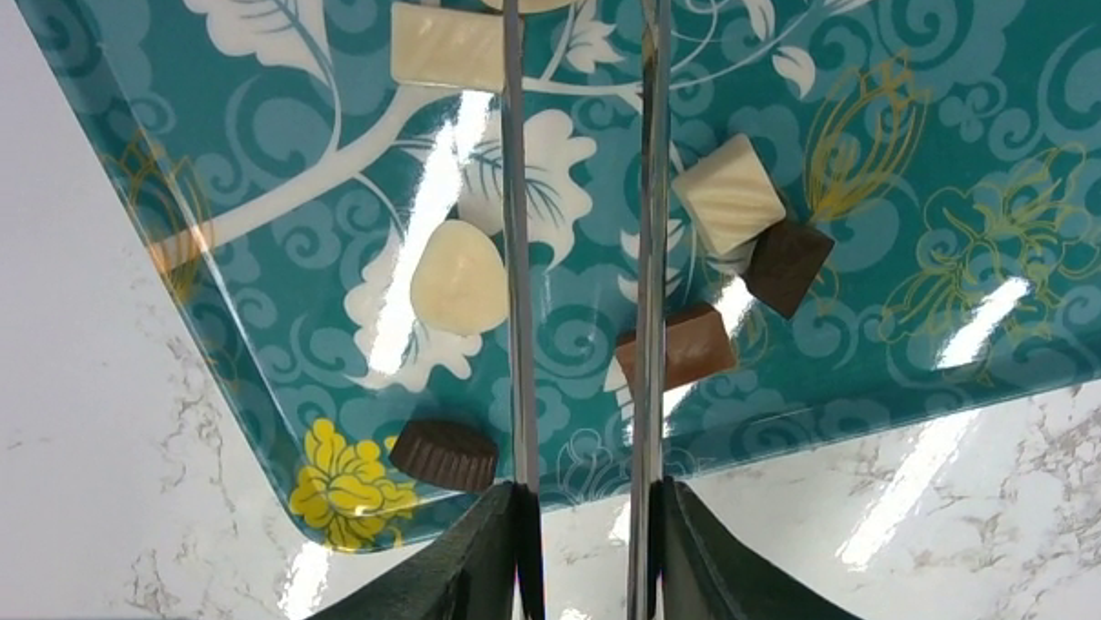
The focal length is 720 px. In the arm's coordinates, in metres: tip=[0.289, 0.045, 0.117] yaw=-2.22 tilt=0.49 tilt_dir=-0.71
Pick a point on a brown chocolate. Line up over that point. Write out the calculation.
Brown chocolate: pixel (443, 453)
Where the gripper would land: (577, 349)
Error right in the image ~ -0.044 m
Error up in the image ~ -0.030 m
Image right, in the arm's axes = (cos(yaw), sin(yaw)) = (cos(-2.22), sin(-2.22)) = (-0.605, -0.797)
Image up, in the arm's axes = (-sin(yaw), cos(yaw)) = (0.797, -0.605)
Move = error right * image right + error up * image up = -0.044 * (-0.605, -0.797) + (-0.030) * (0.797, -0.605) = (0.003, 0.053) m
Goal = tip + move = (0.289, 0.045) + (0.003, 0.053) = (0.292, 0.098) m
Length of the move = sqrt(0.003**2 + 0.053**2) = 0.053 m
Lined up already (within 0.02 m)? 0.053 >= 0.02, so no
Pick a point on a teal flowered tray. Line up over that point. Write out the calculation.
Teal flowered tray: pixel (961, 123)
Where the gripper would land: (577, 349)
Error right in the image ~ 0.119 m
Error up in the image ~ 0.073 m
Image right, in the arm's axes = (cos(yaw), sin(yaw)) = (cos(-2.22), sin(-2.22)) = (-0.605, -0.797)
Image up, in the arm's axes = (-sin(yaw), cos(yaw)) = (0.797, -0.605)
Move = error right * image right + error up * image up = 0.119 * (-0.605, -0.797) + 0.073 * (0.797, -0.605) = (-0.014, -0.139) m
Goal = tip + move = (0.289, 0.045) + (-0.014, -0.139) = (0.275, -0.094) m
Length of the move = sqrt((-0.014)**2 + (-0.139)**2) = 0.140 m
Lined up already (within 0.02 m)? 0.140 >= 0.02, so no
